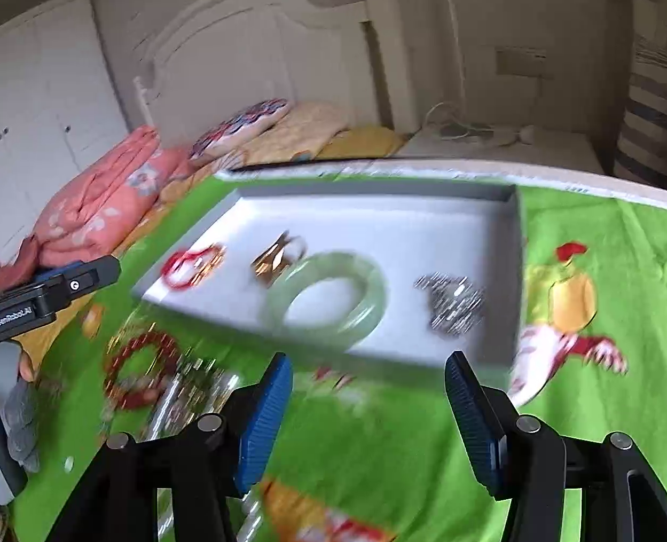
The real-world distance between the spot at pixel (532, 318) and the spot at pixel (373, 470) is approximately 0.122 meters.
The real-world distance between the spot at pixel (603, 303) and the spot at pixel (221, 241) is approximately 0.333 meters.
The real-world distance between the spot at pixel (248, 366) and the spot at pixel (281, 213) is approximately 0.176 meters.
Relative to the camera, the spot at pixel (373, 470) sits at a depth of 0.129 meters.
Between the spot at pixel (603, 303) and the spot at pixel (455, 385), the object deeper in the scene is the spot at pixel (603, 303).
Measured from the camera, the spot at pixel (532, 318) is 0.164 meters away.
Along the camera's viewing axis, the spot at pixel (281, 213) is 0.329 meters out.
